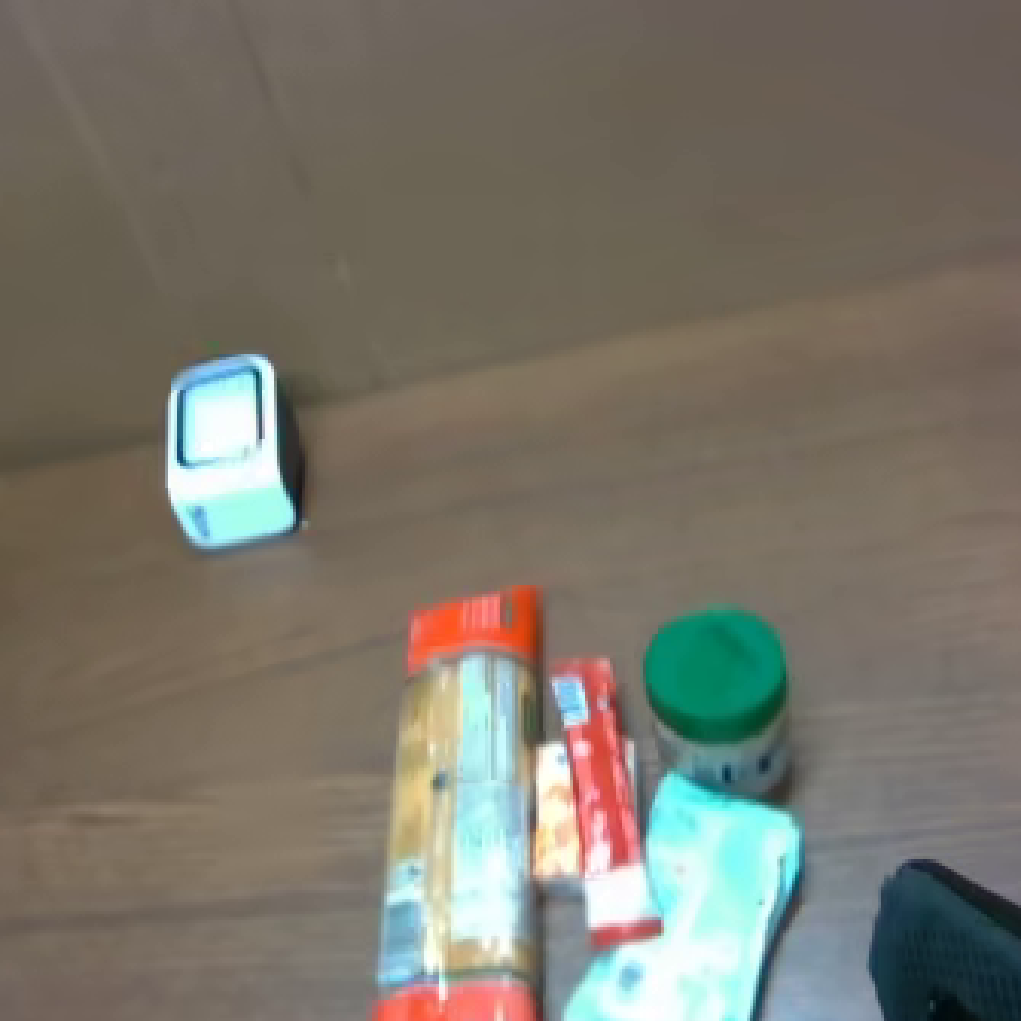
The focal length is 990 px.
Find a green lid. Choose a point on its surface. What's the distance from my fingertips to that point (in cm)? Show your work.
Where the fingertips would meet: at (403, 908), depth ≈ 9.5 cm
Green lid: at (714, 659), depth ≈ 46.8 cm
Ahead = object depth − fingertip depth = 46.8 − 9.5 = 37.3 cm
Right of the fingertips ≈ 14.6 cm
Down from the fingertips ≈ 2.0 cm
Distance = √(ahead² + right² + down²) = √(37.3² + 14.6² + 2.0²) = 40.1 cm
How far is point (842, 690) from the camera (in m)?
0.528
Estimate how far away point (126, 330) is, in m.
0.837
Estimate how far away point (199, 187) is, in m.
0.739
